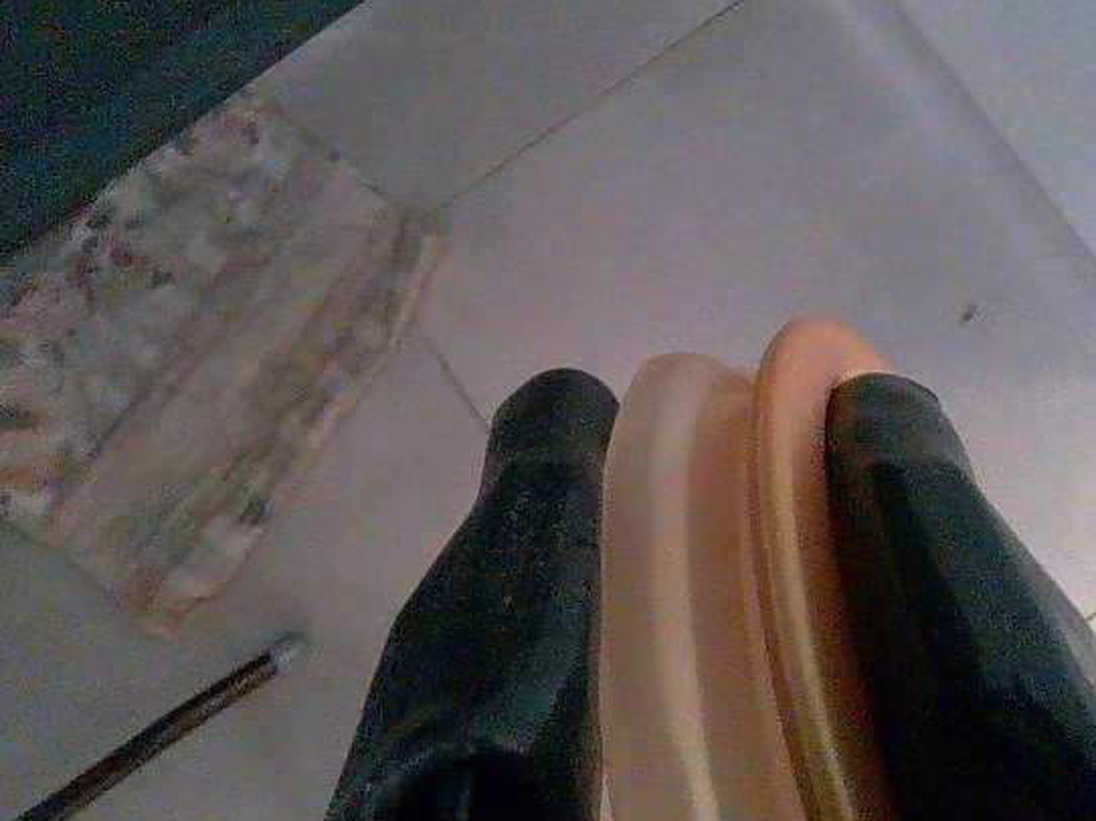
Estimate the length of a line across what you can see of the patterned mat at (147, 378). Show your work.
True span ≈ 41.6 cm
Endpoints: (37, 535), (314, 143)
Span in the image = √((314 − 37)² + (535 − 143)²) = 480 px
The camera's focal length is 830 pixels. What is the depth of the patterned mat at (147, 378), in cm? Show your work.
Distance from the camera = focal length × true span / span in the image = 830 × 41.6 / 480 = 71.9 cm
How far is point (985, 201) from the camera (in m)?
0.68
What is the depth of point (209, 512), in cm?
70.4
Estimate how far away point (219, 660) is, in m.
0.70
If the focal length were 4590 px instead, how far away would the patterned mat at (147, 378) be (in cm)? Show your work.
Distance from the camera = focal length × true span / span in the image = 4590 × 41.6 / 480 = 397.8 cm
